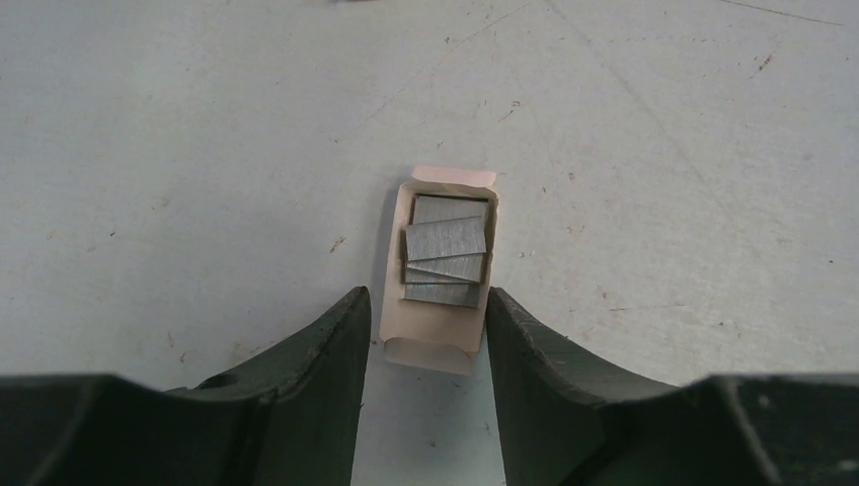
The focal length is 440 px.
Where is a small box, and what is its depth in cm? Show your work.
Pixel: (431, 333)
Edge pixels: (427, 368), (450, 170)
Apparent size = √((450 - 427)² + (368 - 170)²) = 199 px
Actual size ≈ 6.9 cm
Distance from the camera = focal length · actual size / apparent size = 440 · 6.9 / 199 = 15.3 cm
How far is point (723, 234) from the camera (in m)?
0.145
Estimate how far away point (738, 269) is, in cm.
14.3
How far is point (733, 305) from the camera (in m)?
0.142
